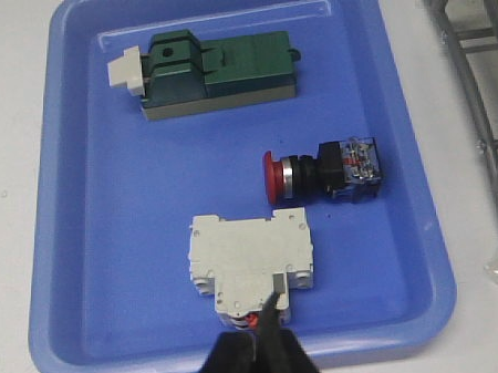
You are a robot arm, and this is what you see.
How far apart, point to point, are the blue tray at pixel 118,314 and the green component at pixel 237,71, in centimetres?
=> It comes to 19.6 centimetres.
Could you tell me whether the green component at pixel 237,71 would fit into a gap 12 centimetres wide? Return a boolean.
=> True
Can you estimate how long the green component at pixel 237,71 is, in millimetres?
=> I'd say 117 millimetres.
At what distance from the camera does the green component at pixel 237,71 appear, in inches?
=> I'd estimate 15.9 inches.
